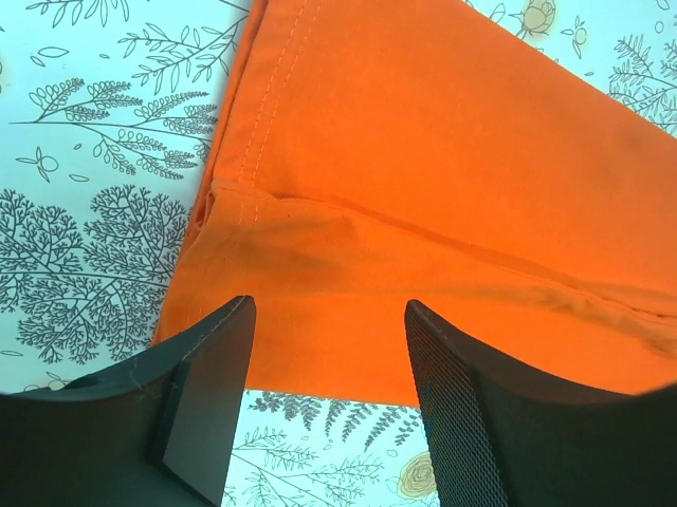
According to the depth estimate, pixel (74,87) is 15.0 cm from the camera.
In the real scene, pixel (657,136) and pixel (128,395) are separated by 30.3 cm, point to point.
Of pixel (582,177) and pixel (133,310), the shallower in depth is pixel (133,310).
